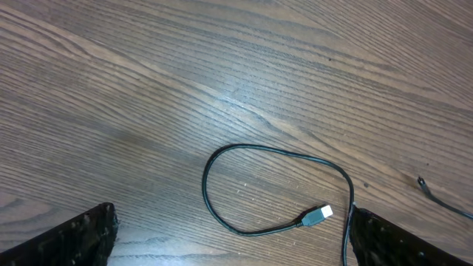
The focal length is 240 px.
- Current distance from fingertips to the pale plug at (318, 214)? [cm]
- Approximately 22.9 centimeters.
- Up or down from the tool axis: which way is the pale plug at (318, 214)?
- Down.
